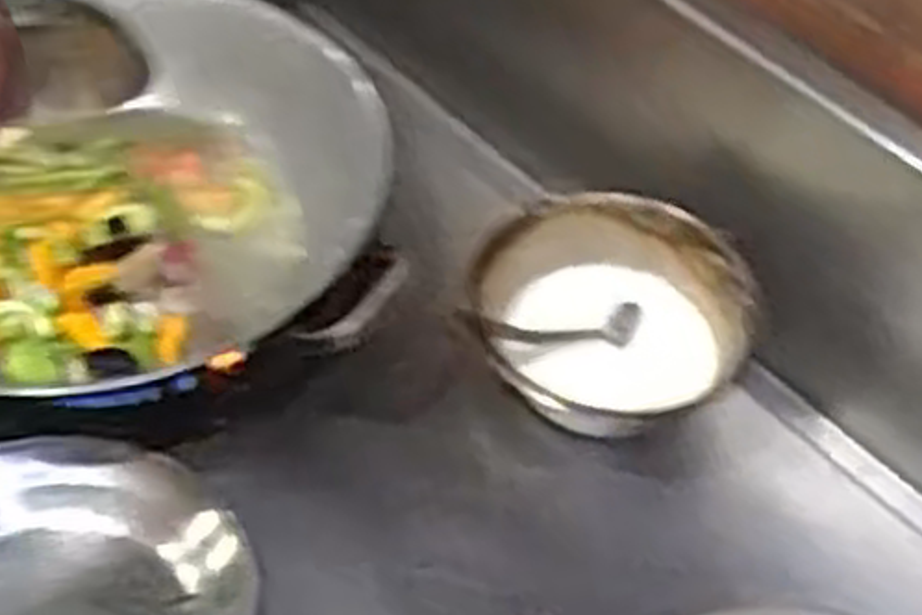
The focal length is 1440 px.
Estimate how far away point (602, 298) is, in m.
0.886
